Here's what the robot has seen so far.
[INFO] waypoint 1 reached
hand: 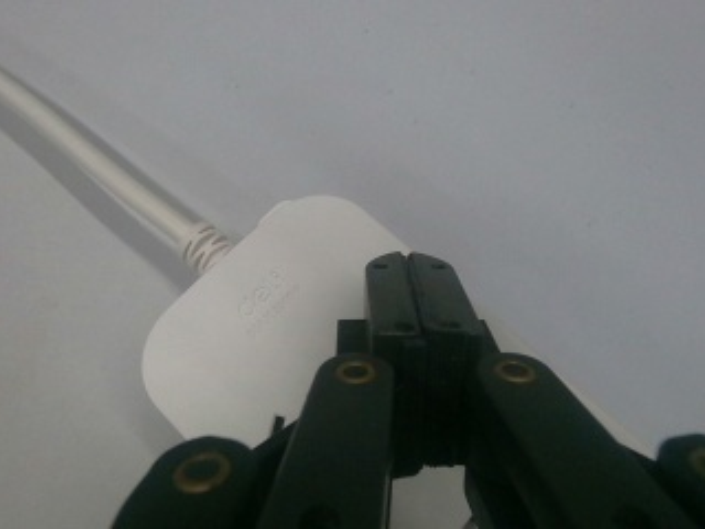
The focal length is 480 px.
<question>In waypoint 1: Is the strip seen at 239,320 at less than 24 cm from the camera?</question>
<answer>Yes.</answer>
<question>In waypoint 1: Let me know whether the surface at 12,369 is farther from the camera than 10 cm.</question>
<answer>Yes.</answer>
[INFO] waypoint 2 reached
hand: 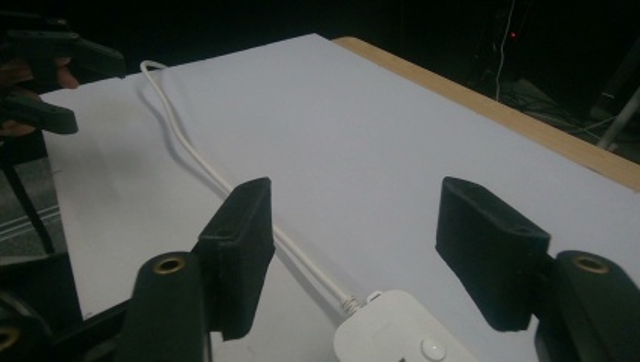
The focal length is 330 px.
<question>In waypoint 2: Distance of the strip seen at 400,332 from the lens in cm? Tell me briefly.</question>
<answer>Somewhere near 20.3 cm.</answer>
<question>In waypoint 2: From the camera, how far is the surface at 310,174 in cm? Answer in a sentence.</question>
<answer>The camera is 36.1 cm from the surface at 310,174.</answer>
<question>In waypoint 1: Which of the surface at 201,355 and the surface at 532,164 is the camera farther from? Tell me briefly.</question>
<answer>The surface at 532,164, I'd say.</answer>
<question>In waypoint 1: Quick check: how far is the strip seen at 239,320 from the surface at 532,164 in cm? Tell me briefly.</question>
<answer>Around 11.3 cm.</answer>
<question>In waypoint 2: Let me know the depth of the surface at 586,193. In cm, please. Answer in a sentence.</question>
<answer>It's about 34.9 cm away.</answer>
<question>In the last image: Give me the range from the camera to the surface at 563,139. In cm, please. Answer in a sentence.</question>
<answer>The camera is 44.0 cm from the surface at 563,139.</answer>
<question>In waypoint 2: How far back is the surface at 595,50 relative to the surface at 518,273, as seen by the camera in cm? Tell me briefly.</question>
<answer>Something like 117.9 cm.</answer>
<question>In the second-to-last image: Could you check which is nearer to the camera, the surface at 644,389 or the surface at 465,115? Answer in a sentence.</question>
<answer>That would be the surface at 644,389.</answer>
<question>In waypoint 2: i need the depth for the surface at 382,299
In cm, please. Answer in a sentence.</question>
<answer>The camera is 22.0 cm from the surface at 382,299.</answer>
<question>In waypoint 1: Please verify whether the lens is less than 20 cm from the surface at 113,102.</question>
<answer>Yes.</answer>
